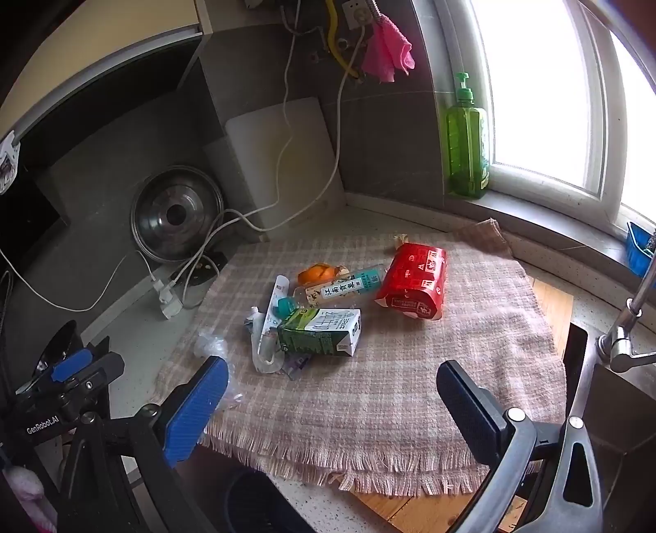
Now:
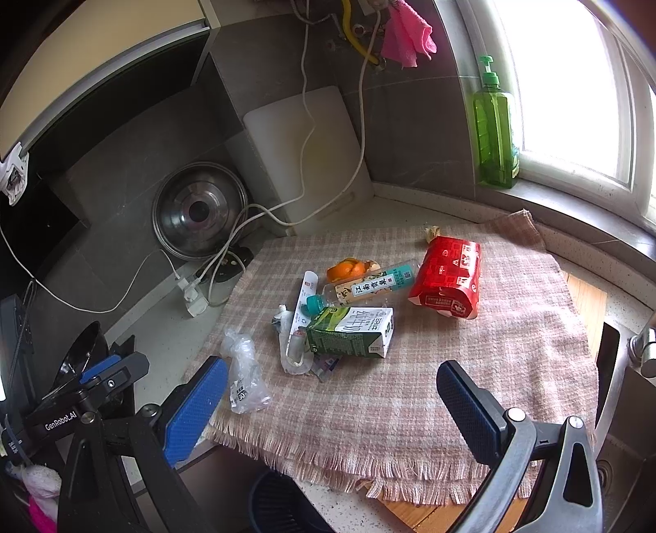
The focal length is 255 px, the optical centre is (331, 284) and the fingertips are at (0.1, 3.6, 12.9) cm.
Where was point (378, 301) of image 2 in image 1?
[346, 304]
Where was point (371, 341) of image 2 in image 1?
[339, 340]
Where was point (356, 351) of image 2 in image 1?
[325, 350]
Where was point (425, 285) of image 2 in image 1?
[391, 288]
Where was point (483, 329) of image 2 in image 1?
[448, 329]
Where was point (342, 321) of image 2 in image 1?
[311, 321]
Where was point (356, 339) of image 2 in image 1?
[324, 338]
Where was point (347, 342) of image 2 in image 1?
[316, 341]
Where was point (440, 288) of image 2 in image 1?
[406, 291]
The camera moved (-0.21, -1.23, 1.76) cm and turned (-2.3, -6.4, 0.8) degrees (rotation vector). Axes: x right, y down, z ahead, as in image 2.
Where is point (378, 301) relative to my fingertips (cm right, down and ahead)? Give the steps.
In image 1: (346, 304)
Lens distortion: small
Without the rotation = (346, 304) rotated by (2.3, 6.4, -0.8) degrees = (375, 293)
Parallax in y = 293 - 301 = -8 px, too small to triangulate
Estimated depth ≈ 37.9 cm
Right of the camera = (x - centre x) · depth / focal length = (378 - 331) · 37.9 / 255 = 7.0 cm
Down from the camera = (y - centre y) · depth / focal length = (301 - 284) · 37.9 / 255 = 2.5 cm
From the fingertips = (right, down, depth) - fingertips = (7.0, 2.5, 37.9) - (0.1, 3.6, 12.9) = (6.9, -1.1, 25.0) cm
Is that point where the fingertips would close? no
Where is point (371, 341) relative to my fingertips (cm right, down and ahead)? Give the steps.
In image 1: (339, 340)
Lens distortion: too large to triangulate
Estimated depth ≈ 30.4 cm
Right of the camera ≈ 4.9 cm
Down from the camera ≈ 7.0 cm
From the fingertips = (right, down, depth) - fingertips = (4.9, 7.0, 30.4) - (0.1, 3.6, 12.9) = (4.8, 3.4, 17.5) cm
Is that point where the fingertips would close? no
